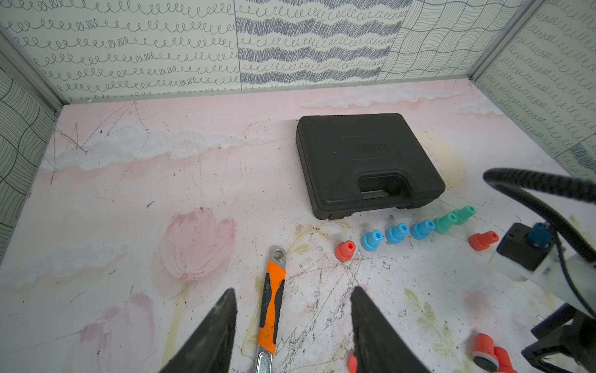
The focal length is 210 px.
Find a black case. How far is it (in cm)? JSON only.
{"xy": [367, 165], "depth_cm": 35.9}
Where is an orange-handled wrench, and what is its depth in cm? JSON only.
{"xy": [276, 267], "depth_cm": 30.4}
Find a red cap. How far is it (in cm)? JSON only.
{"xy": [481, 241], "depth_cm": 36.2}
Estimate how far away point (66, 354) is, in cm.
24.1
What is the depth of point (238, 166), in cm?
40.3
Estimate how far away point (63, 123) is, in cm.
40.3
